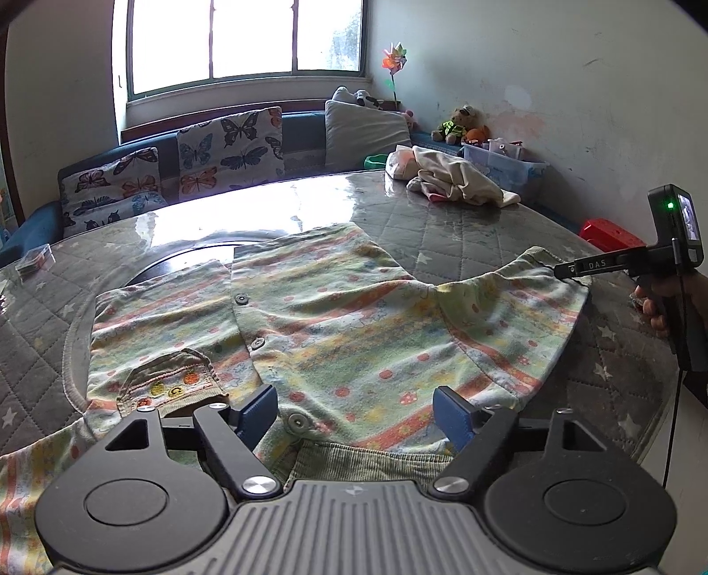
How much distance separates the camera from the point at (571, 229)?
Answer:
1.281 m
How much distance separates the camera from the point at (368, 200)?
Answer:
0.527 m
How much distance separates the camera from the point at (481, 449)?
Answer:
0.075 m
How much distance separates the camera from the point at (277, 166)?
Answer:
1.642 m
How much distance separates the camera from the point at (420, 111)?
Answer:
2.075 m
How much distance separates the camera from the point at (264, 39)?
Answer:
1.911 m
